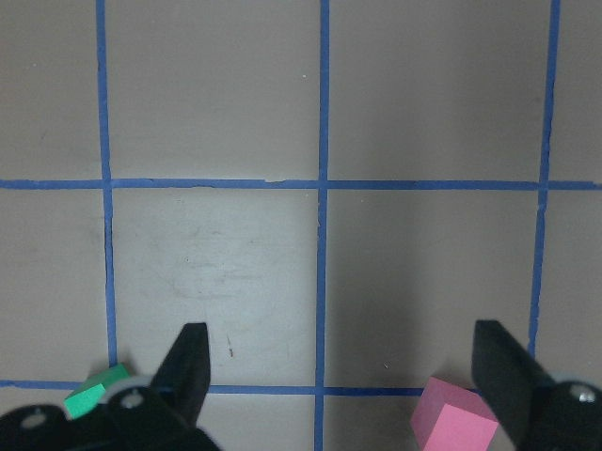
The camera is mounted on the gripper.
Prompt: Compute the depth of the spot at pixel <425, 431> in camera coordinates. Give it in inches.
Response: 18 in.

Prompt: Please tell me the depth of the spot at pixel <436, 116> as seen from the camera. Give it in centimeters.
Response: 48 cm.

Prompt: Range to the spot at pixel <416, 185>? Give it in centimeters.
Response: 48 cm.

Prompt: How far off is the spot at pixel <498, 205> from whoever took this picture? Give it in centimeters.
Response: 48 cm.

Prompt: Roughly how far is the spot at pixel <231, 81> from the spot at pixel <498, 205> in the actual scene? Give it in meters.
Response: 0.32 m.

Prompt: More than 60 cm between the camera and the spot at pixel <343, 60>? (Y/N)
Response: N.

